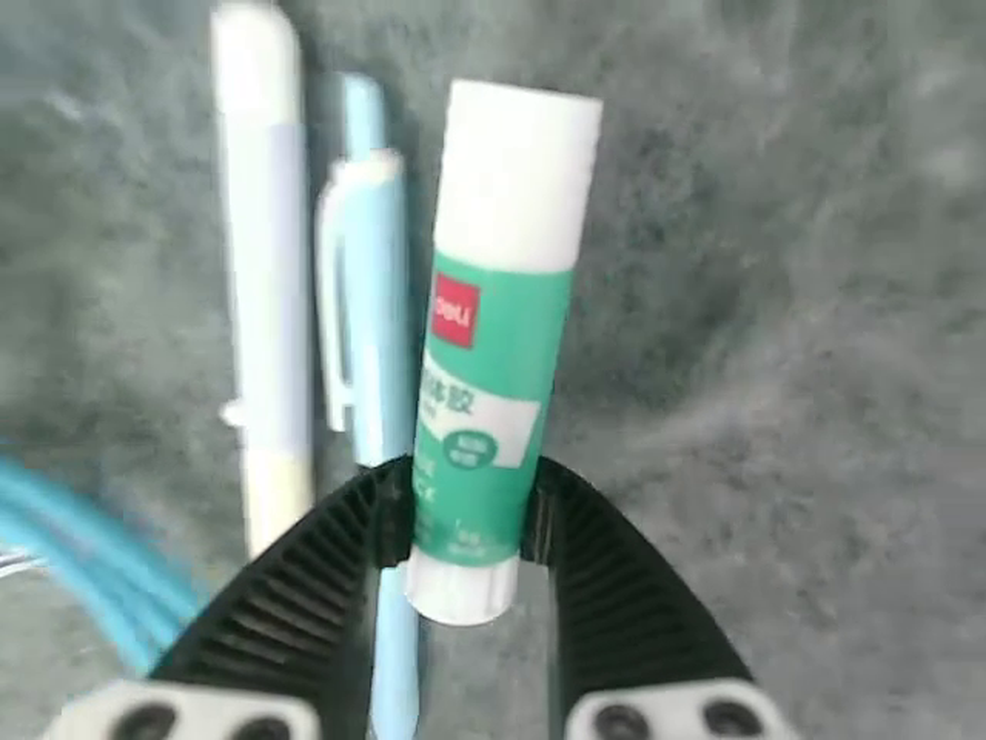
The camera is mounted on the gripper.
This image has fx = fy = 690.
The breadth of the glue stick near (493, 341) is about 21 millimeters.
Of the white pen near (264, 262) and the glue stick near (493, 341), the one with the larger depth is the white pen.
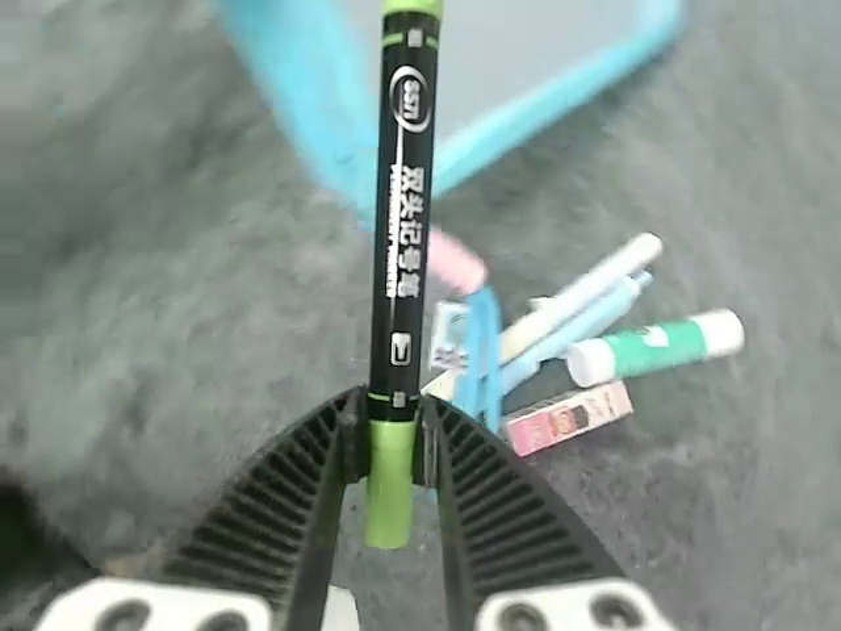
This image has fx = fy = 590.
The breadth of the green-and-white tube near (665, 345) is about 20 millimeters.
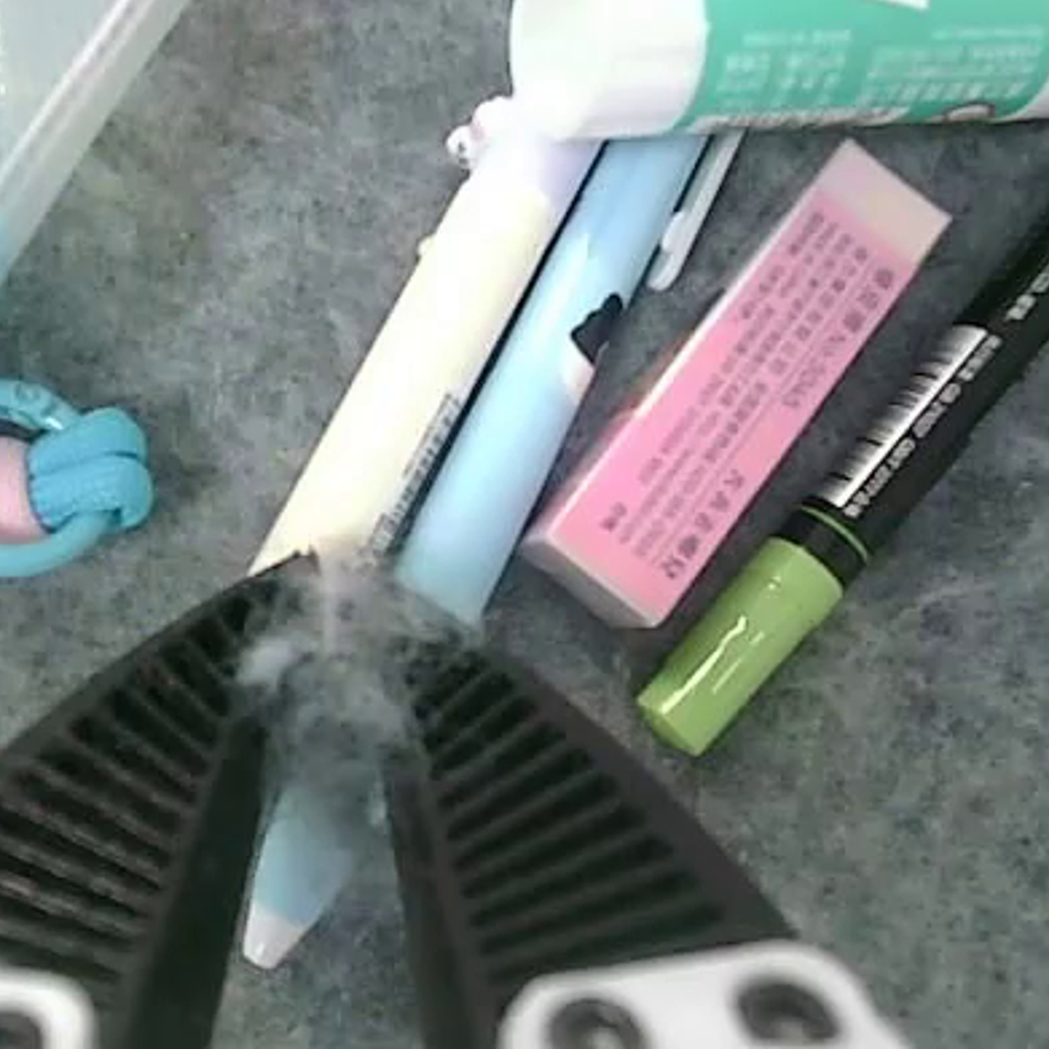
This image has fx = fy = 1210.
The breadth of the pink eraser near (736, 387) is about 17 millimeters.
